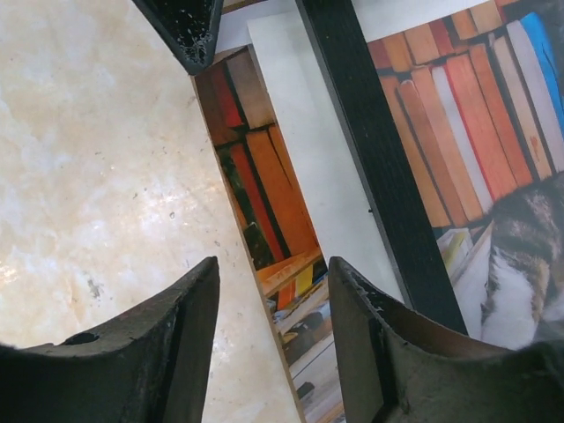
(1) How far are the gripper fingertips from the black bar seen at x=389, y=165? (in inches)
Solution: 3.1 inches
